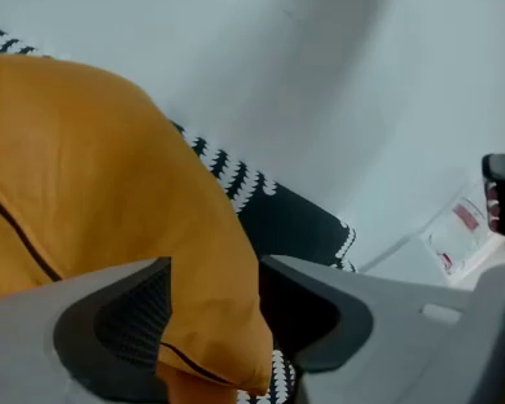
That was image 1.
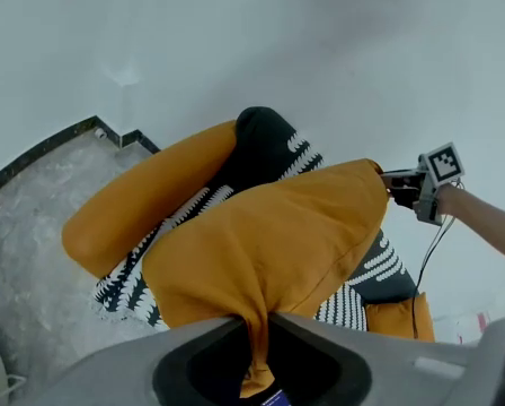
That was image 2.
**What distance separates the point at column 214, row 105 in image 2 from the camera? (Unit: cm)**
approx. 65.5cm

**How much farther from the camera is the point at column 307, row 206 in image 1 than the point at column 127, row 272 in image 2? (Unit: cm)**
35.3cm

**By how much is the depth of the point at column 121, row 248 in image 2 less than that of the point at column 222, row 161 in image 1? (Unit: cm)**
18.9cm

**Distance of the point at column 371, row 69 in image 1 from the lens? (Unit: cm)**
approx. 42.1cm

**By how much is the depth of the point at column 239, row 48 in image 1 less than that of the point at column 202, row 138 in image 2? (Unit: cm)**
13.5cm

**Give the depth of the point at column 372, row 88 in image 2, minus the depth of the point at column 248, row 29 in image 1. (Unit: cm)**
10.3cm

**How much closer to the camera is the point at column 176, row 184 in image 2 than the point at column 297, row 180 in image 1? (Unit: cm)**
23.0cm

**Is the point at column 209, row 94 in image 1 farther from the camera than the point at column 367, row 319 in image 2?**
no

